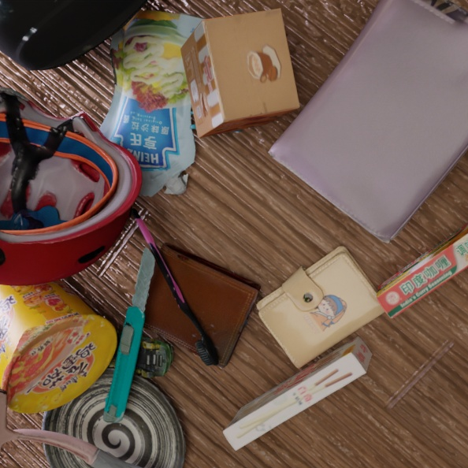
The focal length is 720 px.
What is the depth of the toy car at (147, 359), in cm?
81.2
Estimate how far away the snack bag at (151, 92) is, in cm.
76.6
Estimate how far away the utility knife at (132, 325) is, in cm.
78.3
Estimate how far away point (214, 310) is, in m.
0.772
